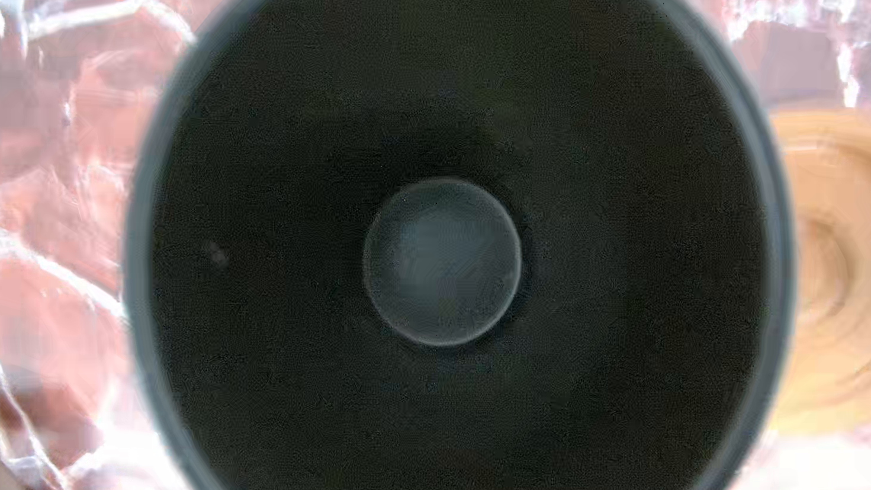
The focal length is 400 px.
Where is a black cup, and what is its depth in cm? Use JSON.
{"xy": [460, 242], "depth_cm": 14.9}
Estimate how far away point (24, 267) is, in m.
0.17
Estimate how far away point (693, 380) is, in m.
0.06
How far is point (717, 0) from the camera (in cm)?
15.1
